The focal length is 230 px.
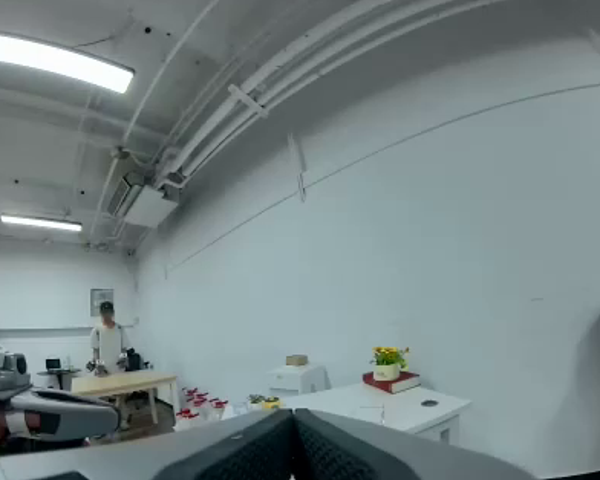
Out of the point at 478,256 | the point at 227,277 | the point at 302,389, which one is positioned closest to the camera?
the point at 478,256

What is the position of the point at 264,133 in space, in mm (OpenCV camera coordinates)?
(-373, -1146, 2470)

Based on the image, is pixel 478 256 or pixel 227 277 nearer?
pixel 478 256

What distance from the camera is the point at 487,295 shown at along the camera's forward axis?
990mm

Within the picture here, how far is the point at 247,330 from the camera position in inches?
78.72

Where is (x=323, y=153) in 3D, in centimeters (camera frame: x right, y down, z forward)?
(18.9, -70.0, 188.8)

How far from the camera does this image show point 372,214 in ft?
4.948

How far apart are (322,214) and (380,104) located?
3.133 ft

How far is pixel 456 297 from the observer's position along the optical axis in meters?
1.081

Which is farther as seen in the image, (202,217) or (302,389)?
(202,217)

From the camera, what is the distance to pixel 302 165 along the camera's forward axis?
2.006 m

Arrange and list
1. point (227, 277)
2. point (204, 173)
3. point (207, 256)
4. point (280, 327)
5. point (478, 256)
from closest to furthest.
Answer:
1. point (478, 256)
2. point (280, 327)
3. point (227, 277)
4. point (207, 256)
5. point (204, 173)

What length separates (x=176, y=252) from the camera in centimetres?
328.0

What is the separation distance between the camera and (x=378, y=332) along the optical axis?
1.290m

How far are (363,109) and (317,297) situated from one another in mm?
1488

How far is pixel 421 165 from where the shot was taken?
1.377 metres

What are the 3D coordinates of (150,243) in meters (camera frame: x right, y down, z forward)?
(-2.921, -0.034, 4.165)

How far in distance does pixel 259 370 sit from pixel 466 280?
173.1 centimetres

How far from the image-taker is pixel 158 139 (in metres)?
2.525

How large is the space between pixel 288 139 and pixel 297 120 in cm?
22.8

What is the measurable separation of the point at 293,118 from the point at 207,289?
204.2cm

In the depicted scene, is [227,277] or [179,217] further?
[179,217]

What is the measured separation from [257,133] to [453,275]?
2339mm
